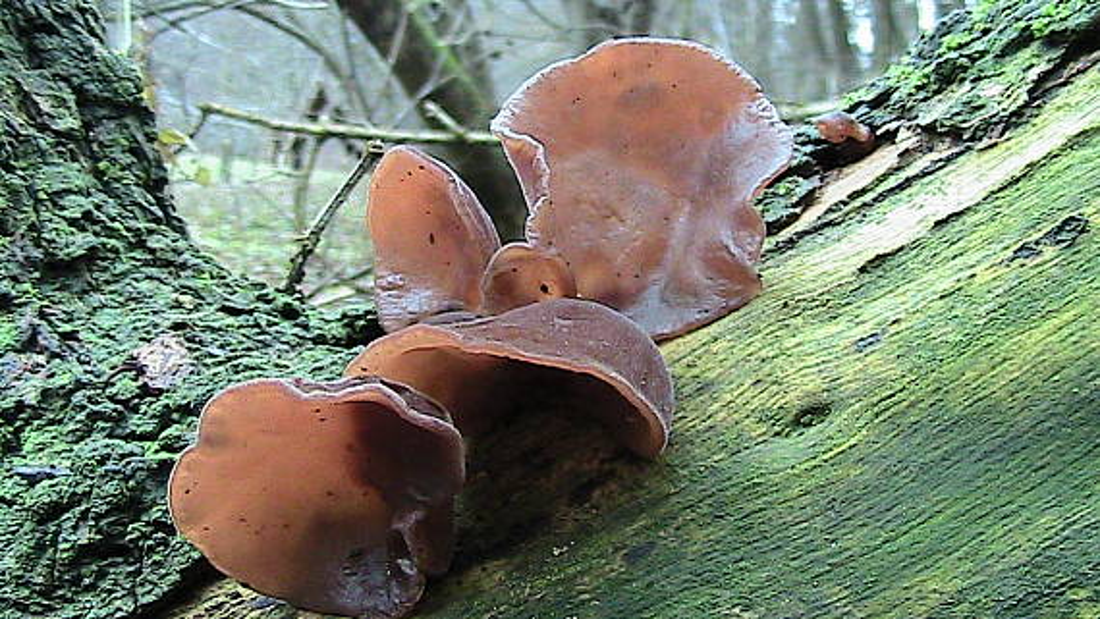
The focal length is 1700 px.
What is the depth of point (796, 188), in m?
0.361
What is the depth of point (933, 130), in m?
0.351
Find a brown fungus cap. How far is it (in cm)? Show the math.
Position in the image: (541, 361)
Edge pixels: (367, 349), (668, 380)
Apparent span = sqrt((668 - 367)^2 + (380 - 349)^2) = 303 px
True span ≈ 5.3 cm
Distance = focal length * true span / apparent span = 1700 * 5.3 / 303 = 29.7 cm
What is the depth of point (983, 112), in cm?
34.5
